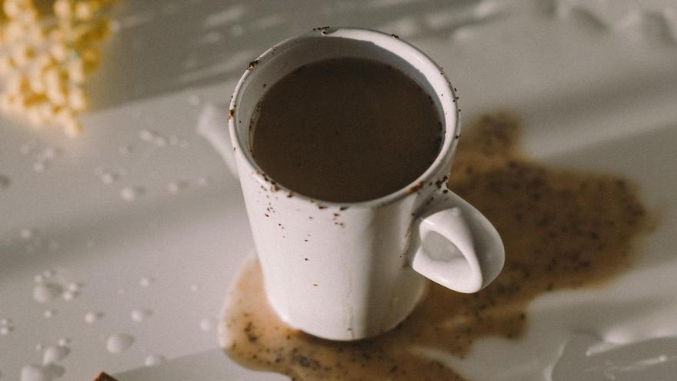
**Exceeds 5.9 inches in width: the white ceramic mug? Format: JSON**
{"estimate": false}

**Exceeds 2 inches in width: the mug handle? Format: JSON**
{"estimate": false}

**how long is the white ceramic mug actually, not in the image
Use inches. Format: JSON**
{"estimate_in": 4.6}

